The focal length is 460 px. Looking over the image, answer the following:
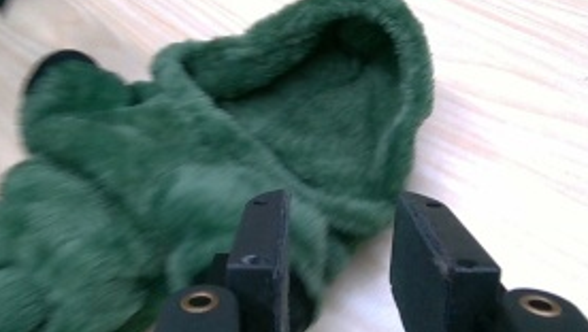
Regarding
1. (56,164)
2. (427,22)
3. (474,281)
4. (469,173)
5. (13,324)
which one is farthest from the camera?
(427,22)

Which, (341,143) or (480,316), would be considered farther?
(341,143)

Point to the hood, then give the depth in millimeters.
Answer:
[314, 98], 217 millimeters

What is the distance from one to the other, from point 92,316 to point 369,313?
99 mm

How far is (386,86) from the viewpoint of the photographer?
0.669 feet

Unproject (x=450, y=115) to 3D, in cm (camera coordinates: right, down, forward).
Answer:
(7.5, -2.4, 22.3)

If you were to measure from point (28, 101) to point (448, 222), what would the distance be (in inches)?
7.05

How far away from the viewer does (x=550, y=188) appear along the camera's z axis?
196 millimetres

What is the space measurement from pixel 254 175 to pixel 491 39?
0.158 meters

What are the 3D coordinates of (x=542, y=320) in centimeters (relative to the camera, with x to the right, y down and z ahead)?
(3.5, 2.2, 6.4)

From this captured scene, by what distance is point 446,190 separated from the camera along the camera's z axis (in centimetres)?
20.0

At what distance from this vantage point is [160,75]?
0.206 metres

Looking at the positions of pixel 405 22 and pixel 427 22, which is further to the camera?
pixel 427 22

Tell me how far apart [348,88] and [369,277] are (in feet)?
0.284

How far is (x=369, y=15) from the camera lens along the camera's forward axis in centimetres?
20.1

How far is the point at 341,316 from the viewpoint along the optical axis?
0.174 m

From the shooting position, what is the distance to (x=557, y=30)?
0.817 ft

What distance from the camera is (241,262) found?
2.83 inches
